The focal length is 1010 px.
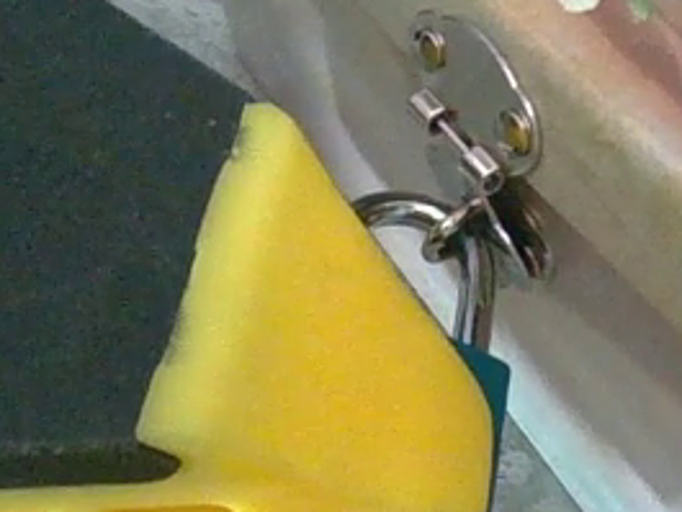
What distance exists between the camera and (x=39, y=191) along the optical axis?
0.074 meters

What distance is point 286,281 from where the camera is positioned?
0.078 m

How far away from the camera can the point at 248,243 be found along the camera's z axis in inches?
3.04

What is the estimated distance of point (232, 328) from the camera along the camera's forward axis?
72 millimetres

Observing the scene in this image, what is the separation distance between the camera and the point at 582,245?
0.356ft

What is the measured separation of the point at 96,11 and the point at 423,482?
0.049 m

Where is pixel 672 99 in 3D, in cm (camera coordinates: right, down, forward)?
(2.9, -1.4, 8.9)

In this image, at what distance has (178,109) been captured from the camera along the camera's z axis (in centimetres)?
8.4

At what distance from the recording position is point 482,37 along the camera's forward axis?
10.1 centimetres

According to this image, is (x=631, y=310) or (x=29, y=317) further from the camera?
(x=631, y=310)

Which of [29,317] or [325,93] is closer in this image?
[29,317]

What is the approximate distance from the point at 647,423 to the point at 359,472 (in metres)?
0.052

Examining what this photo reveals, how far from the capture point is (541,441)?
6.19 inches

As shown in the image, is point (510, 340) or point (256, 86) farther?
point (256, 86)

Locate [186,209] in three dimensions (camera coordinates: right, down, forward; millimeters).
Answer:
(-12, -4, 77)

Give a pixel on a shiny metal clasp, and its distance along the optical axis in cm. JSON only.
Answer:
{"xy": [487, 129], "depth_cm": 10.7}
